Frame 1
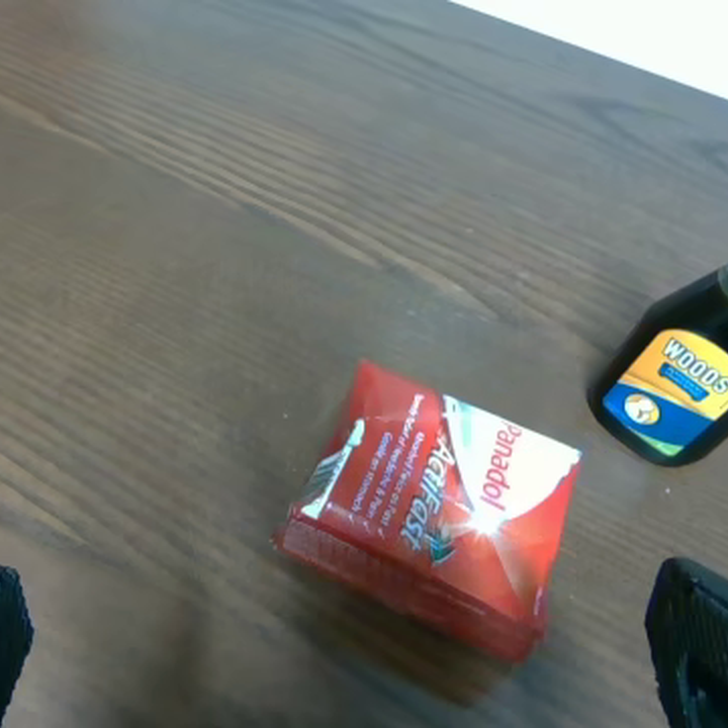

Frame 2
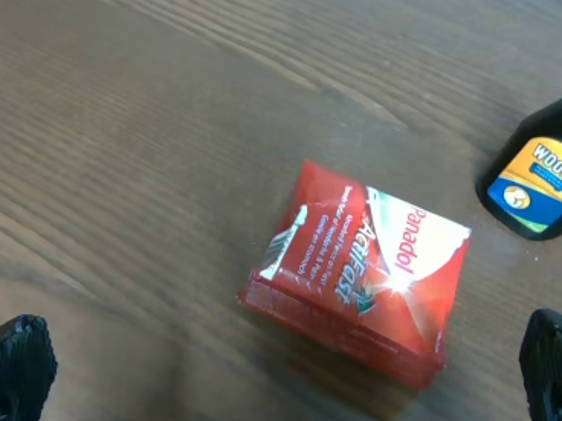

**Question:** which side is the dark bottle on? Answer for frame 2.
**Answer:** right

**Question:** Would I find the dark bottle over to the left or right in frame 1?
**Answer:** right

